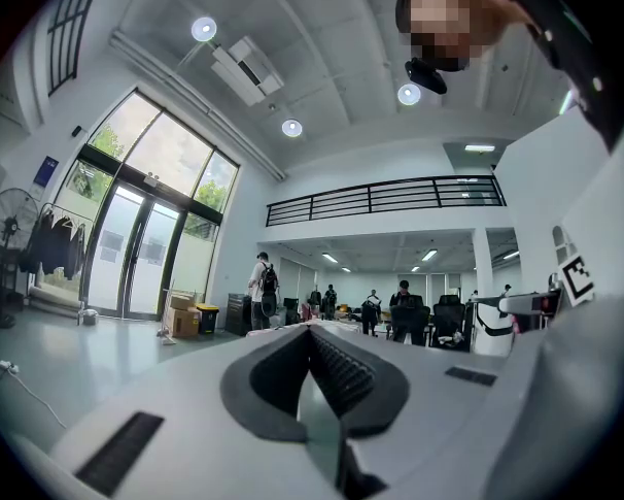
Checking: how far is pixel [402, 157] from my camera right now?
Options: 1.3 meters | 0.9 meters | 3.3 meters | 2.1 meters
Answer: 3.3 meters
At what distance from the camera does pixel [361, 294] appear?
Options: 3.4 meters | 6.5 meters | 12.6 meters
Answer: 6.5 meters
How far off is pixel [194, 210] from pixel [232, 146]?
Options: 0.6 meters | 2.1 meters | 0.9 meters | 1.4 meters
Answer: 2.1 meters
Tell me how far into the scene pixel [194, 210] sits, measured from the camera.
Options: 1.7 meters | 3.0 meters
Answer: 3.0 meters
